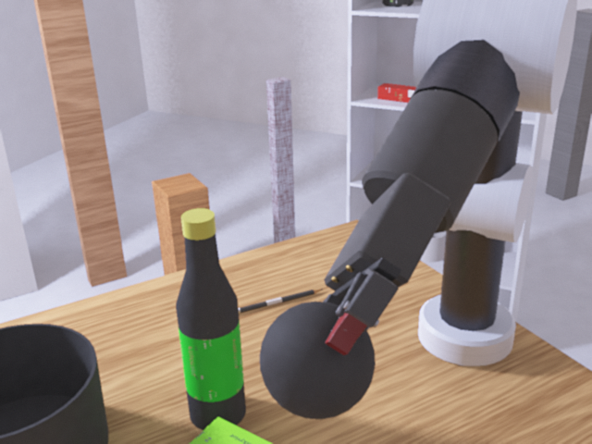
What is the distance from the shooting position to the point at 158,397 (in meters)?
0.726

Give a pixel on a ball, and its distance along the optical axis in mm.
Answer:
(314, 363), 350 mm

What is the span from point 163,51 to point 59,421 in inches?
159.54

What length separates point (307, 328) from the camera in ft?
1.177

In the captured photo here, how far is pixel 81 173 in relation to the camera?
233.3 centimetres

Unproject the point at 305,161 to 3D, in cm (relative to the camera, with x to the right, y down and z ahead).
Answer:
(5.4, -33.4, 365.3)

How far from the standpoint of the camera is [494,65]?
42.3cm

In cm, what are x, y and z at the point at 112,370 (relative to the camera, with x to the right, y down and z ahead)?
(-21.3, 17.2, 77.0)

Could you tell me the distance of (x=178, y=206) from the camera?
2.245 metres

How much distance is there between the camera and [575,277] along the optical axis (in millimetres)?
2498

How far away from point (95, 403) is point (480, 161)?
0.424 metres

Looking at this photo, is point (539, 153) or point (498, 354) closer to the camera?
point (498, 354)

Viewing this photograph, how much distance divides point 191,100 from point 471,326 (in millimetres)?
3882

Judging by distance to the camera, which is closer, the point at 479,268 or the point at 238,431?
the point at 238,431

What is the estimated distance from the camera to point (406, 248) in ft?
1.194

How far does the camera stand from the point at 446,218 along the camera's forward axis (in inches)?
15.91

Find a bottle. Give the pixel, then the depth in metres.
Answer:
[209,327], 0.620 metres

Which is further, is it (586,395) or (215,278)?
(586,395)

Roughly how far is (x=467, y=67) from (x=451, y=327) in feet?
1.368
